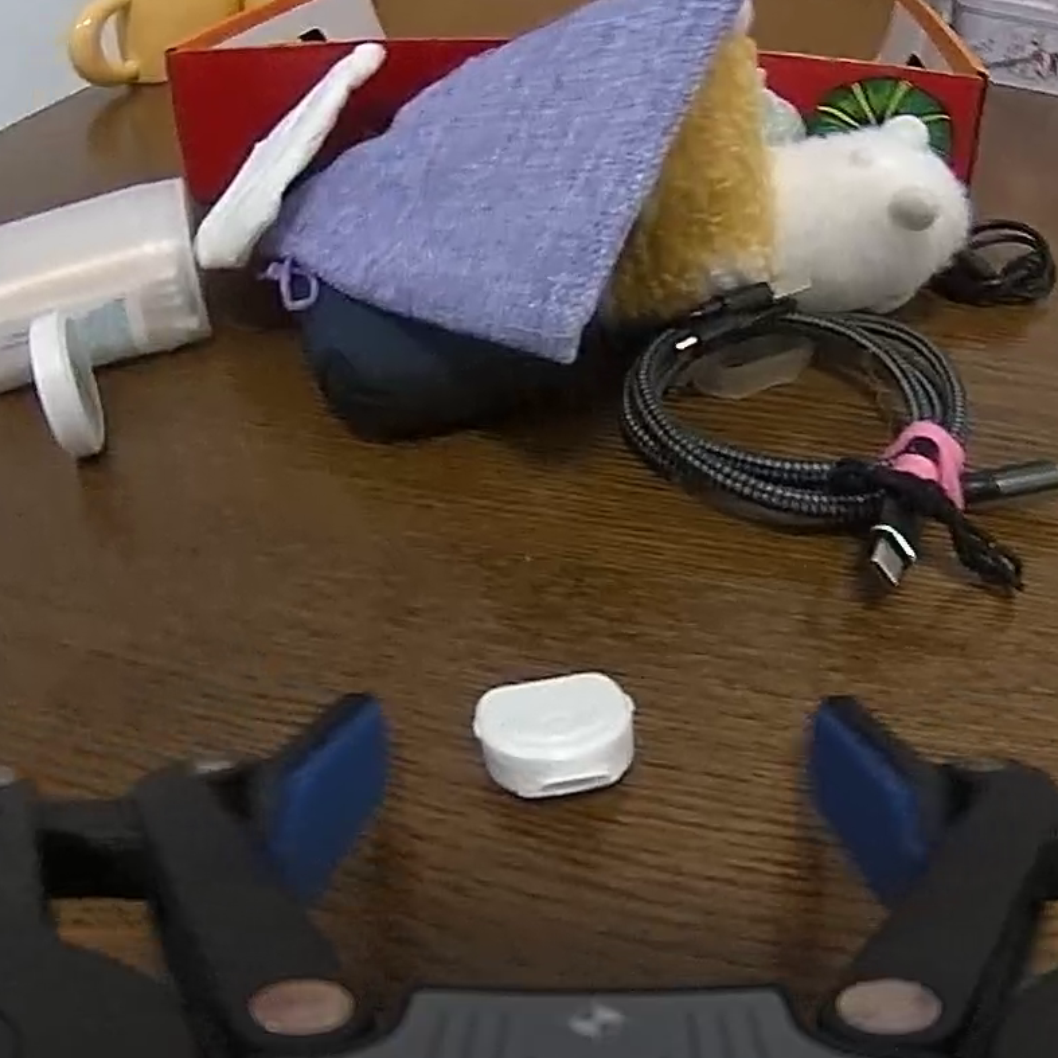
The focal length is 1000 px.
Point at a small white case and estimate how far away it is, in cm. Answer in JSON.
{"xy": [555, 736], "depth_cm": 16.6}
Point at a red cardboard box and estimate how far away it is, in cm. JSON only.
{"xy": [922, 74], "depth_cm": 33.0}
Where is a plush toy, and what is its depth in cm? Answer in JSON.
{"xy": [842, 202], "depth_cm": 27.0}
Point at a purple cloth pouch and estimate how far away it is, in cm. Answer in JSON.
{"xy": [519, 182], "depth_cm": 22.7}
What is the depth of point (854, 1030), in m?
0.06
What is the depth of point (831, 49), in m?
0.54
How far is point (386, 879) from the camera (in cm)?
15.8
